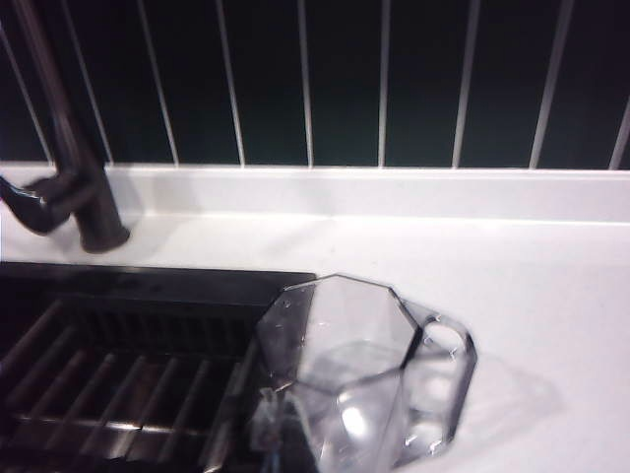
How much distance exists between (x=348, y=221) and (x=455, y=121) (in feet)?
0.502

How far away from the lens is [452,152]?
467 millimetres

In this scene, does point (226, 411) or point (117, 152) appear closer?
point (226, 411)

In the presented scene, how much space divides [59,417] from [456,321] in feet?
1.101

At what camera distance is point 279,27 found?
16.70 inches

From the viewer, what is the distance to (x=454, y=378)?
312 mm

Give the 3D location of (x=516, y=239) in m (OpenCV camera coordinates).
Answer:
(0.200, 0.005, 0.458)

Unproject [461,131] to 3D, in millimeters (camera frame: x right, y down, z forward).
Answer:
(142, -105, 455)

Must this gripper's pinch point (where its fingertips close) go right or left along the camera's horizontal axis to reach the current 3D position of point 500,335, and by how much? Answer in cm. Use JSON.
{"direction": "right", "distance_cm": 14.7}

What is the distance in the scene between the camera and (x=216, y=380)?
404 mm

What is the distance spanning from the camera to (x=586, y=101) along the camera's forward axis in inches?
16.70

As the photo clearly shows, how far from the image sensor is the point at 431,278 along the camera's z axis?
412 mm

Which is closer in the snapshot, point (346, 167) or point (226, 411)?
point (226, 411)

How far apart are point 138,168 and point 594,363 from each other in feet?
1.582

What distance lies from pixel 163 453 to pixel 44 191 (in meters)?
0.242

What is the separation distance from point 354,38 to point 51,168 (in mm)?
383

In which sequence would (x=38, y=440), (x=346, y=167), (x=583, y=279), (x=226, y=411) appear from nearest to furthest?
(x=226, y=411), (x=38, y=440), (x=583, y=279), (x=346, y=167)

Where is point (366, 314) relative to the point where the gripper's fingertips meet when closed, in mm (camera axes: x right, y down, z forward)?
(33, 5, 140)

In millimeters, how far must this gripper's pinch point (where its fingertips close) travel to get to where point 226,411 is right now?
228

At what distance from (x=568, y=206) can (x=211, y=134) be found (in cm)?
38.8

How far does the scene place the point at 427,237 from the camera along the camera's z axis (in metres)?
0.470

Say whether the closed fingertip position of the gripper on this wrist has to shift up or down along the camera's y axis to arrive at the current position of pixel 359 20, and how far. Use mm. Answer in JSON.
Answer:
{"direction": "up", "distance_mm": 234}

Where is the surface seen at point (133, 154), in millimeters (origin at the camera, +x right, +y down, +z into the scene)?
(-215, -93, 516)

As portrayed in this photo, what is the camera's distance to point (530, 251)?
0.440 metres

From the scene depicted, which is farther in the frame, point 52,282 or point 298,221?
point 298,221

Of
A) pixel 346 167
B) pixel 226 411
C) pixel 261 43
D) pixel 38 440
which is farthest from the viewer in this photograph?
pixel 346 167

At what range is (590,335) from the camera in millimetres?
341
